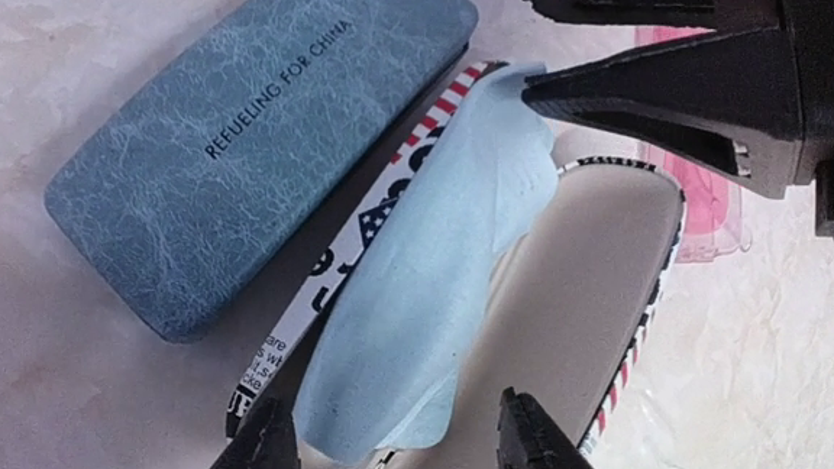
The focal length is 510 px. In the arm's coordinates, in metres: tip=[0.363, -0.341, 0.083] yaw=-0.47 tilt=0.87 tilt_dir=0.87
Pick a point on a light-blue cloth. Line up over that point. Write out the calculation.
Light-blue cloth: pixel (380, 385)
Spot straight below the gripper: (369, 407)
Gap right in the image: about 0.003 m
Gap up in the image: about 0.006 m
Image right, in the arm's axes = (cos(yaw), sin(yaw)) = (cos(-0.47), sin(-0.47)) = (0.892, -0.453)
Image up, in the arm's axes = (-sin(yaw), cos(yaw)) = (0.453, 0.892)
Move = gap right * image right + gap up * image up = 0.003 * (0.892, -0.453) + 0.006 * (0.453, 0.892) = (0.005, 0.004) m
New position = tip + move = (0.363, -0.341) + (0.005, 0.004) = (0.368, -0.337) m
Length of the move = sqrt(0.005^2 + 0.004^2) = 0.006 m
Lined up already (within 0.02 m)? 0.006 < 0.02, so yes
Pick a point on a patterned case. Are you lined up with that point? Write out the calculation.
Patterned case: pixel (209, 168)
Spot straight below the gripper: (369, 407)
Gap right in the image: about -0.046 m
Gap up in the image: about 0.065 m
Image right, in the arm's axes = (cos(yaw), sin(yaw)) = (cos(-0.47), sin(-0.47)) = (0.892, -0.453)
Image up, in the arm's axes = (-sin(yaw), cos(yaw)) = (0.453, 0.892)
Move = gap right * image right + gap up * image up = -0.046 * (0.892, -0.453) + 0.065 * (0.453, 0.892) = (-0.012, 0.079) m
New position = tip + move = (0.363, -0.341) + (-0.012, 0.079) = (0.351, -0.262) m
Length of the move = sqrt((-0.012)^2 + 0.079^2) = 0.080 m
Lined up (within 0.02 m)? 0.080 >= 0.02, so no
